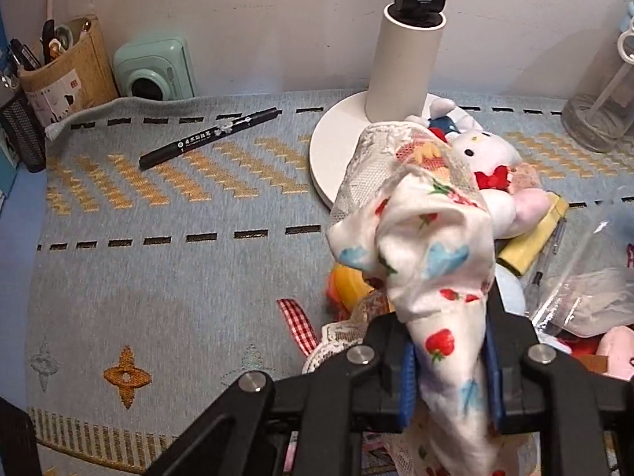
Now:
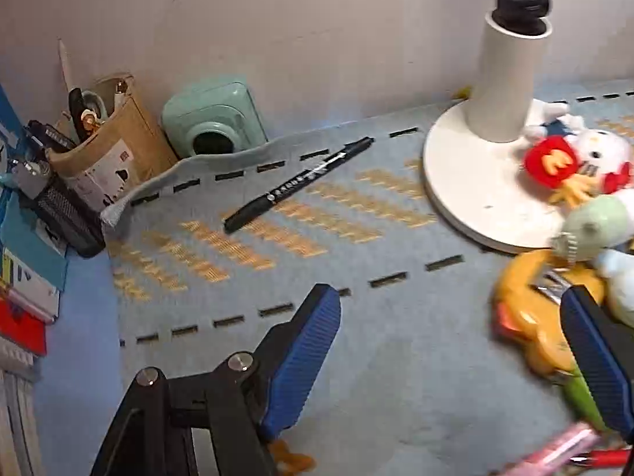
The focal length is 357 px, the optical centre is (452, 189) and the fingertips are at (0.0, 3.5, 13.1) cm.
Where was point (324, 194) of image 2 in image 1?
[224, 151]
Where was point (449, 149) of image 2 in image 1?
[337, 129]
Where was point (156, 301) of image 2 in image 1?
[73, 216]
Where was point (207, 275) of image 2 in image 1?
[115, 202]
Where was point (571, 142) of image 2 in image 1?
[450, 138]
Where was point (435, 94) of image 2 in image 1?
[350, 80]
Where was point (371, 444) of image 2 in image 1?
[197, 377]
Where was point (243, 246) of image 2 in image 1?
[149, 182]
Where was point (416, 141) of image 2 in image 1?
[317, 119]
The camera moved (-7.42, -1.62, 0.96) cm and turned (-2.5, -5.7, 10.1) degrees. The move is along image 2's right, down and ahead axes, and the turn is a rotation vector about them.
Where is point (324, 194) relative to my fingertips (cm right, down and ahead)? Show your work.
Same point in image 1: (224, 151)
Lens distortion: too large to triangulate
Estimated depth ≈ 27.6 cm
Right of the camera ≈ -10.4 cm
Down from the camera ≈ 0.4 cm
Offset = (right, down, depth) - fingertips = (-10.4, 0.4, 27.6) - (0.0, 3.5, 13.1) = (-10.4, -3.1, 14.5) cm
Between the fingers? no
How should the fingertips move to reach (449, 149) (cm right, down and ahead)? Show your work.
Same point in image 1: (337, 129)
Lens distortion: small
Corrected for the turn = (337, 129) rotated by (2.5, 5.7, -10.1) degrees = (364, 132)
Shift in x = 364 - 449 = -85 px
Pixels from centre = 364 - 452 = -88 px
Depth = (focal length * move right - pixels from centre * move ahead) / shift = (357 * (-7.42) - (-88) * 0.96) / (-85) = (-2648.94 - (-84.48)) / (-85) = -2564.46 / (-85) = 30.2 cm
Right of the camera = (x - centre x) * depth / focal length = (449 - 452) * 30.2 / 357 = -0.3 cm
Down from the camera = (y - centre y) * depth / focal length = (149 - 189) * 30.2 / 357 = -3.4 cm
Offset = (right, down, depth) - fingertips = (-0.3, -3.4, 30.2) - (0.0, 3.5, 13.1) = (-0.3, -6.9, 17.1) cm
Between the fingers? no
